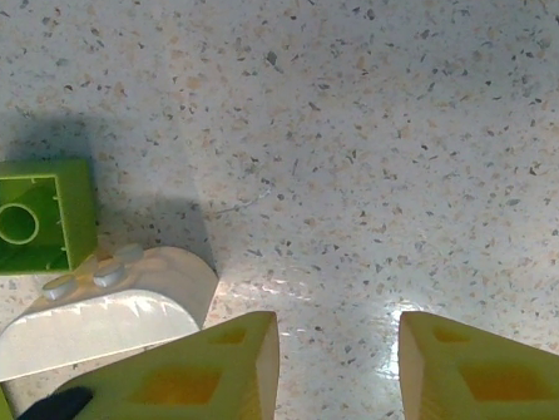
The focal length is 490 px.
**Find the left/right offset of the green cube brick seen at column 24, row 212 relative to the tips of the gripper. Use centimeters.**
9.9 cm left

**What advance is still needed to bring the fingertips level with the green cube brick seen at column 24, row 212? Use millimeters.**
61 mm

